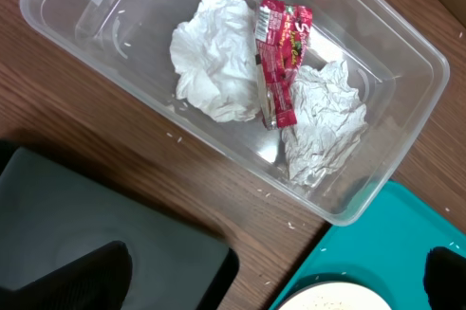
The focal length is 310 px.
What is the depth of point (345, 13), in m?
0.319
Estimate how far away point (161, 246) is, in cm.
34.8
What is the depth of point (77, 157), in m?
0.326
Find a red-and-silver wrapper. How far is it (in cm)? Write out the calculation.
Pixel: (280, 59)
Edge pixels: (267, 127), (286, 4)
Span in the image = √((286 - 267)² + (127 - 4)²) = 124 px
Physical span ≈ 13.3 cm
Depth = focal length × physical span / span in the image = 310 × 13.3 / 124 = 33.2 cm
